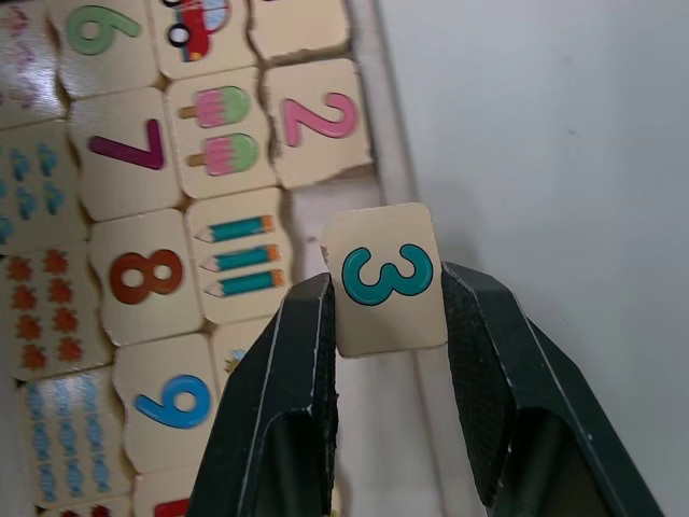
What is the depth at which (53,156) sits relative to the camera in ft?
0.390

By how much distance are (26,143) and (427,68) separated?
0.119 metres

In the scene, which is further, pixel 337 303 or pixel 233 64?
pixel 233 64

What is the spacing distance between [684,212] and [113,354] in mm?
171

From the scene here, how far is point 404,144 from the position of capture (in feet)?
0.402

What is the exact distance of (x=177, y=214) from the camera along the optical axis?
0.387 ft

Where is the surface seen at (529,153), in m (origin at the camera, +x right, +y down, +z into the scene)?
(0.055, -0.030, 0.123)

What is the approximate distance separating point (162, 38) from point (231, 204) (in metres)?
0.052

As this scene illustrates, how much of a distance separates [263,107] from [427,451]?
0.360 feet

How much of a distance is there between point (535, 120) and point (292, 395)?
0.355 feet

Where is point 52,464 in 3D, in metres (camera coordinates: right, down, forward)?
(-0.083, 0.060, 0.117)

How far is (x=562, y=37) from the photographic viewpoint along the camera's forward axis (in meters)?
0.124

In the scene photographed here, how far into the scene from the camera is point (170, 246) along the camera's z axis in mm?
118

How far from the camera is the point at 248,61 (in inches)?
4.68

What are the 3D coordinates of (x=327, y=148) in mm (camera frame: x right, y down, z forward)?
(-5, -30, 118)

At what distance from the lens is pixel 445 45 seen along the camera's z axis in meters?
0.124

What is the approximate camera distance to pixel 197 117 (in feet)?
0.389

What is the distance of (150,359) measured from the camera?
0.385 ft

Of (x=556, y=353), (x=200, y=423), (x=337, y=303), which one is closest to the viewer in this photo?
(x=556, y=353)

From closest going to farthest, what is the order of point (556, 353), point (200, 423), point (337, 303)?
point (556, 353) < point (337, 303) < point (200, 423)

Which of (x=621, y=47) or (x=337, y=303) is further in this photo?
(x=621, y=47)

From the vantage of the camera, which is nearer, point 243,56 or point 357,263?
point 357,263

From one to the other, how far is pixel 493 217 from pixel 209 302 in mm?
85
